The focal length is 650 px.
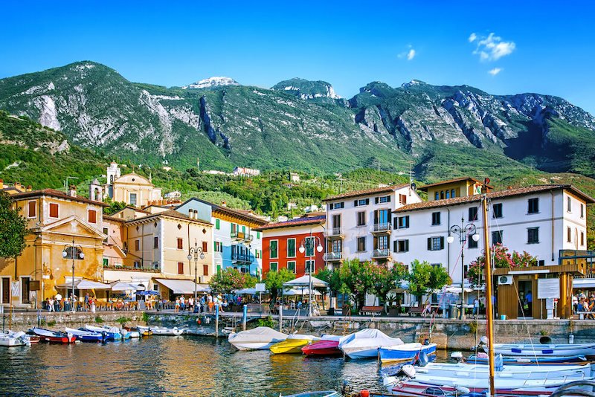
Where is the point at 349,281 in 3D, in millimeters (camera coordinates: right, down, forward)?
(4316, 6925, 54312)

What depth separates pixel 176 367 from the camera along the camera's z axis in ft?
123

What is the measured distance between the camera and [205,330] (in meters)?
56.2

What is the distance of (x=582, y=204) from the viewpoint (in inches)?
2270

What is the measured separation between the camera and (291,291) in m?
58.2

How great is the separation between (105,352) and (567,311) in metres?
30.6

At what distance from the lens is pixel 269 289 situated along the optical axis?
6366cm

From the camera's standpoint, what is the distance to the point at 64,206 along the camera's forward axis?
64438 mm

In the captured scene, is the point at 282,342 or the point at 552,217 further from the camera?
the point at 552,217

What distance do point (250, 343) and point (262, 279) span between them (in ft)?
79.7

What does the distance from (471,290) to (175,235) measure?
38.3m

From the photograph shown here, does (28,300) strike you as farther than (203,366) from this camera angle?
Yes

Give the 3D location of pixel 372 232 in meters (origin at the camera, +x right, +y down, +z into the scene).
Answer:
(7.67, 3.47, 66.75)

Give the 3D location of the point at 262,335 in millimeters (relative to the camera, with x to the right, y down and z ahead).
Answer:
(-2431, 9646, 45719)

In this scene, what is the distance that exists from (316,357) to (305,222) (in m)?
32.1

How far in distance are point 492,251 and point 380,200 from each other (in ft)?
61.7

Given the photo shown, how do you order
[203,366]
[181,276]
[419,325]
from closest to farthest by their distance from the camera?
1. [203,366]
2. [419,325]
3. [181,276]

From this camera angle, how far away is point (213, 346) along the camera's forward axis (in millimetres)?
48750

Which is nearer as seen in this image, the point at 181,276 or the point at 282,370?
the point at 282,370

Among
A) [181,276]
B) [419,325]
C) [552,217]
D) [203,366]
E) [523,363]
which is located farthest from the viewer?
[181,276]

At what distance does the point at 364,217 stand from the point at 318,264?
311 inches

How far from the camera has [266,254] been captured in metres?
76.2

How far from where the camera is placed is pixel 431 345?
40250 millimetres
